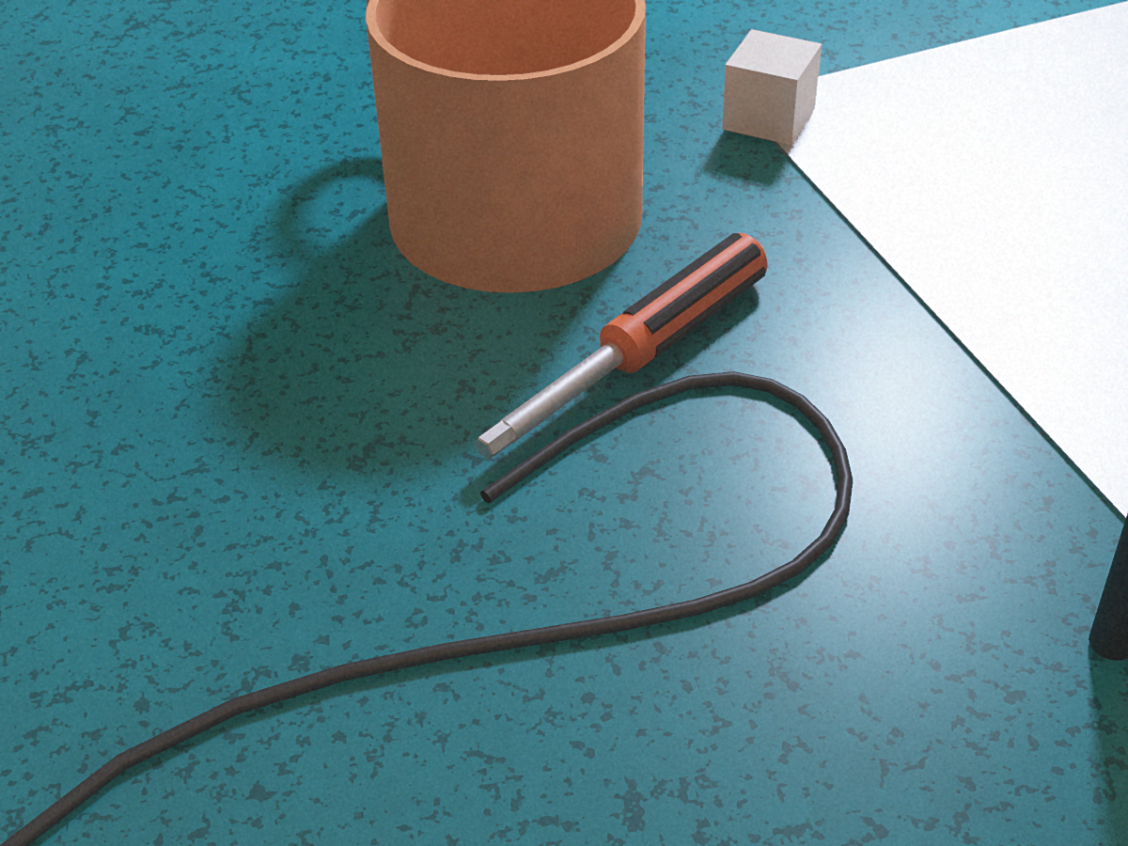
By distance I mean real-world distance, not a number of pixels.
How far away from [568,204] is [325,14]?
0.703 ft

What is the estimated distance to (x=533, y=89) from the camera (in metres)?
0.486

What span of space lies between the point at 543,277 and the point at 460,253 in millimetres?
29

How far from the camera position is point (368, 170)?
592mm

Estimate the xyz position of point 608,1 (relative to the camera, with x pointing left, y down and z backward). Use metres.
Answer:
(-0.015, -0.141, -0.541)

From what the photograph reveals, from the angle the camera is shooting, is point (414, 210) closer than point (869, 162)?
Yes

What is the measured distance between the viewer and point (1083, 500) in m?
0.462

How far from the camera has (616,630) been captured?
0.428 m

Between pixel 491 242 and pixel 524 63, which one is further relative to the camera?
pixel 524 63

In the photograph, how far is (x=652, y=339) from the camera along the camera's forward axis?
49.8cm

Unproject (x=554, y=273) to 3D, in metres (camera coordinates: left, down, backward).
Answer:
(0.003, -0.050, -0.535)

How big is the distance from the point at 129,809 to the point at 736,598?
0.164 m

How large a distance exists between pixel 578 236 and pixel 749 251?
2.20 inches

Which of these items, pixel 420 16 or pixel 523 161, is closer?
pixel 523 161

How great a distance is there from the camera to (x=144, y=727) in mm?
411

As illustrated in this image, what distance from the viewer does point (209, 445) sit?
0.487 m

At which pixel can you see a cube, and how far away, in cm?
[771, 86], 58.4 cm

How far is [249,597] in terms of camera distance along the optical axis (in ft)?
1.450
